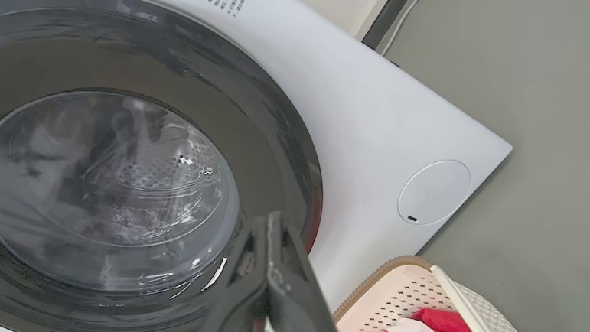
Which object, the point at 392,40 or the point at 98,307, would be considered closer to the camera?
the point at 98,307

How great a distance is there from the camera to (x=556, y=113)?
623mm

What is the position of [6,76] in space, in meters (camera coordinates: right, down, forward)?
(-0.285, -0.089, 0.353)

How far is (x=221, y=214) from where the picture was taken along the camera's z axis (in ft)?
1.777

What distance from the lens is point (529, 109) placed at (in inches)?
26.33

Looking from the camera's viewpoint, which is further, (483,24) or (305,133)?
(483,24)

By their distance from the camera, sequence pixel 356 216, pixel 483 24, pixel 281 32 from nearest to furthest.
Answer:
pixel 281 32
pixel 356 216
pixel 483 24

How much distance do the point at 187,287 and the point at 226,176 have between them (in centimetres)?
20.2

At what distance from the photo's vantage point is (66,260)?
0.523 m

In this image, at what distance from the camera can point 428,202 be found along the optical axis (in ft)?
2.108

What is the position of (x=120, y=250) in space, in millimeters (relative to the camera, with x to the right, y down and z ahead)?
(-271, 131, 558)

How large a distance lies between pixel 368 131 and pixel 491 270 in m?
0.298

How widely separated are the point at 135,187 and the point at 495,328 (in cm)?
48.1

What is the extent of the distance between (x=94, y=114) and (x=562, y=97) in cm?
68.7

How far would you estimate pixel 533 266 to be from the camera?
54.7cm

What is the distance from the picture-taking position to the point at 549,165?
0.595 m

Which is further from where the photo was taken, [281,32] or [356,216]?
[356,216]

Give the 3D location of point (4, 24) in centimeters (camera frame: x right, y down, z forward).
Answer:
(-26.7, -13.0, 33.0)

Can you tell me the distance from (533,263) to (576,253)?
5.5 cm

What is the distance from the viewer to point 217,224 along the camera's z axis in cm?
54.7

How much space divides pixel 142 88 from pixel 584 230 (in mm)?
579

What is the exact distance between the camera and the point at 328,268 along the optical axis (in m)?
0.652

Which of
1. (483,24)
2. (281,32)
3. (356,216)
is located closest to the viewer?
(281,32)
